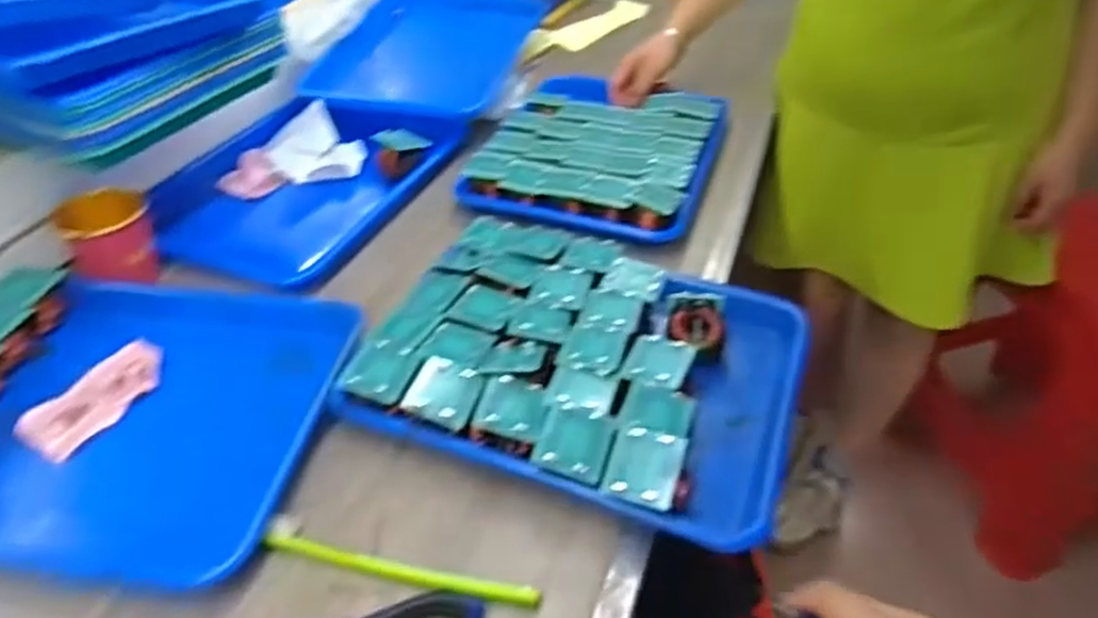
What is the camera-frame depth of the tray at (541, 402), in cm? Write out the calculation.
Opposite edges: (364, 335), (784, 475)
Actual size across the view: about 34.7 cm
Size in the image = sqrt((784 - 364)^2 + (475 - 335)^2) = 443 px
Focal length: about 760 px
Depth = focal length * actual size / size in the image = 760 * 34.7 / 443 = 59.5 cm
